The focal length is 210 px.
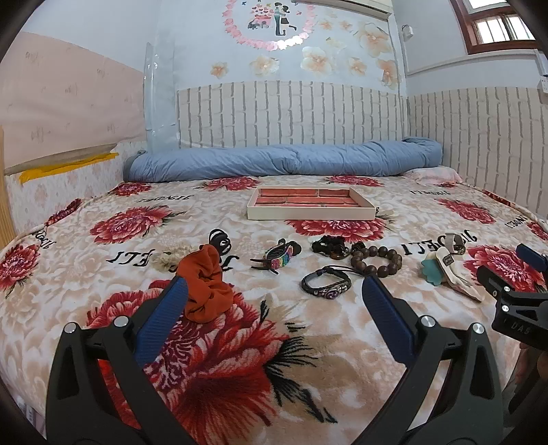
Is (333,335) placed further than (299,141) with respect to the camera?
No

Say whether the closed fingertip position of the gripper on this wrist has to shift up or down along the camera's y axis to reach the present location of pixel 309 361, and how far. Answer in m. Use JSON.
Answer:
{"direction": "down", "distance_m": 0.100}

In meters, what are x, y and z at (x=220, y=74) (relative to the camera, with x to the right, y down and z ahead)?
(-0.386, -1.028, 1.229)

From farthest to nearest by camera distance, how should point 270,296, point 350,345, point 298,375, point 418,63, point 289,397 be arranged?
point 418,63 > point 270,296 > point 350,345 > point 298,375 > point 289,397

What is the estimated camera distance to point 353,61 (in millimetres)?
1225

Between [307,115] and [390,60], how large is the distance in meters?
0.969

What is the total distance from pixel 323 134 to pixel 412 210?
105.9 cm

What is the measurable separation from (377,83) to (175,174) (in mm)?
1625

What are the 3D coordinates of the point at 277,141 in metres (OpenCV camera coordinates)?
(0.028, -0.544, 1.443)

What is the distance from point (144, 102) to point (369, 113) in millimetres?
1702

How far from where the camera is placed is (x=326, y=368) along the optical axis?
0.504 ft

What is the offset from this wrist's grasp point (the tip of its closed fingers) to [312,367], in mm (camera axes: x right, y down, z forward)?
(36, 103, 26)

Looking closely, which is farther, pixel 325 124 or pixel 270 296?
pixel 325 124

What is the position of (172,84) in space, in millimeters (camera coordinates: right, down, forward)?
(-749, -986, 1207)

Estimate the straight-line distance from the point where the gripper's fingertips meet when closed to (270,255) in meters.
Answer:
0.212

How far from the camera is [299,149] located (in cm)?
114.7

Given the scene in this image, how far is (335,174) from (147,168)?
1.043 meters

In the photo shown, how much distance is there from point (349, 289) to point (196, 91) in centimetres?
156.3

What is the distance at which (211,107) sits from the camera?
131.6cm

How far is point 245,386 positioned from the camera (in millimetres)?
138

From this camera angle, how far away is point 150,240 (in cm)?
41.5

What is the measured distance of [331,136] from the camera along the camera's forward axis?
4.747 feet

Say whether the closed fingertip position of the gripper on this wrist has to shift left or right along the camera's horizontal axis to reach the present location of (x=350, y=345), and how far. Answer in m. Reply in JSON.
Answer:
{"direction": "right", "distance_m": 0.077}

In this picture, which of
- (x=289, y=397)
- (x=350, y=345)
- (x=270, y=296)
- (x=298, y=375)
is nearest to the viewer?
(x=289, y=397)

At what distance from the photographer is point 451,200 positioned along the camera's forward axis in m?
0.692

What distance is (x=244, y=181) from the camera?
96.4cm
